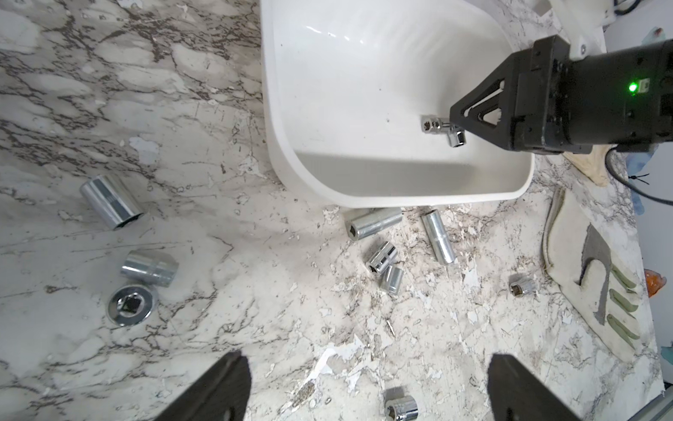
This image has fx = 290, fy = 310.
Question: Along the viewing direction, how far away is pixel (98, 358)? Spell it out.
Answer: Seventeen centimetres.

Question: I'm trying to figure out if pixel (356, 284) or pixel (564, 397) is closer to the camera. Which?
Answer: Pixel (356, 284).

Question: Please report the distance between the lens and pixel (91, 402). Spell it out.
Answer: Seventeen centimetres.

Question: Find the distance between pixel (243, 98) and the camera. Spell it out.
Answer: Twenty-two centimetres.

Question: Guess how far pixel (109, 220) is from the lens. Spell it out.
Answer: Seventeen centimetres.

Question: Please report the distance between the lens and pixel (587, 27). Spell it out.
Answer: Eighteen centimetres.

